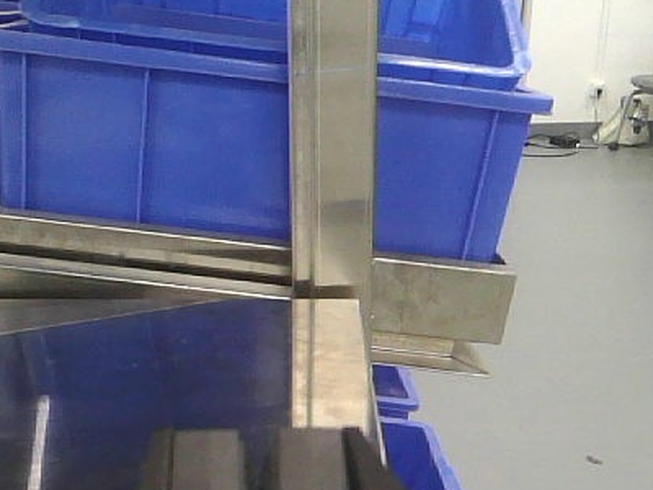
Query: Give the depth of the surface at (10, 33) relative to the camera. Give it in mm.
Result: 646 millimeters
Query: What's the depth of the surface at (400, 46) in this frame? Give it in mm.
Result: 974 millimeters
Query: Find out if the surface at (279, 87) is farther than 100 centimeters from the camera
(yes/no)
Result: no
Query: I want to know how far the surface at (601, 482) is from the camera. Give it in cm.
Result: 172 centimeters
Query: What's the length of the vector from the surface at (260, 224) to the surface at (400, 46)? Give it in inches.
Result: 15 inches
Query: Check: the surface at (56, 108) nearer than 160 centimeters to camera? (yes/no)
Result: yes
